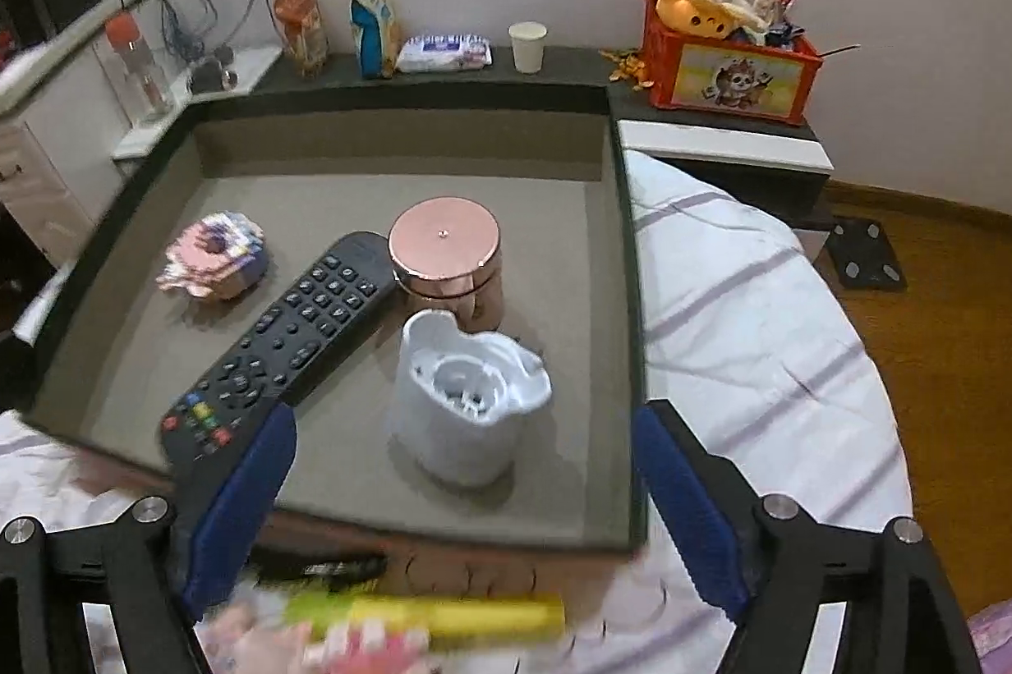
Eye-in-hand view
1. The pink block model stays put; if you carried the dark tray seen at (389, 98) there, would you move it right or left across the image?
left
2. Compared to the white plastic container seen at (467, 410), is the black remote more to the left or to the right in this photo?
left
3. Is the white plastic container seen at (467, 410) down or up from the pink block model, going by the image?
down
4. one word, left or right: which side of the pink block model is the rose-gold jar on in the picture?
right
